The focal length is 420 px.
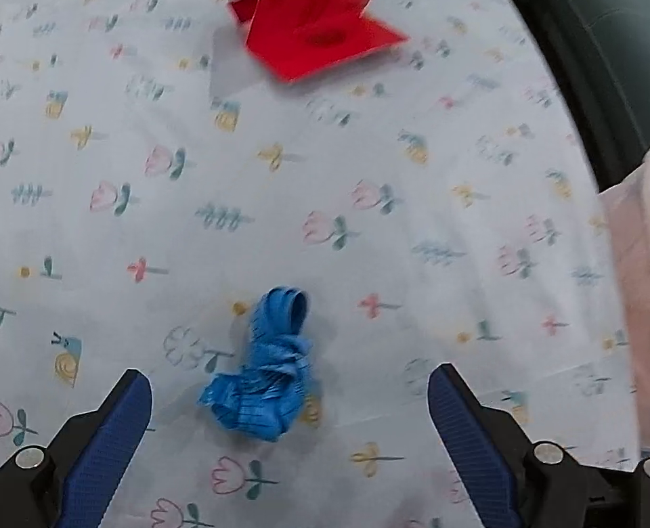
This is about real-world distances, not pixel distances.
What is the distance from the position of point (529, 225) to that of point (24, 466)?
9.07 inches

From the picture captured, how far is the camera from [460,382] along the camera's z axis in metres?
0.105

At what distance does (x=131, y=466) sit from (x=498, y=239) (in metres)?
0.193

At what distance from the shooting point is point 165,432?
0.139 metres

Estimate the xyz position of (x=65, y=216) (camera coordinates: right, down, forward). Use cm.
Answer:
(-11.5, -2.1, 15.9)

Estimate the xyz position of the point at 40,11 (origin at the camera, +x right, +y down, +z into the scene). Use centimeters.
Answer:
(-19.4, -17.8, 20.1)

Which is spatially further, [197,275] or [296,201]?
[296,201]

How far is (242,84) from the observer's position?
0.201m

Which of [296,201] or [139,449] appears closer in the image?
[139,449]

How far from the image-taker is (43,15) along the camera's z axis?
0.656 ft

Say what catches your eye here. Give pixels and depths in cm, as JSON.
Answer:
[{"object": "red folded card", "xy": [319, 22], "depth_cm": 22.2}, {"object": "flowered tablecloth", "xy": [13, 195], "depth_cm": 15.6}]

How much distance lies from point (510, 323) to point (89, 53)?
27.0 cm

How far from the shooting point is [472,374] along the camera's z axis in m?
0.170

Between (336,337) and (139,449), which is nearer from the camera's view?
(139,449)

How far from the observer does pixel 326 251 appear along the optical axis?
0.177m

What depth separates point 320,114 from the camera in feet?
0.664

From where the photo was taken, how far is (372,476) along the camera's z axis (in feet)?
0.485

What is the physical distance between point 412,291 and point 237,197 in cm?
8.6
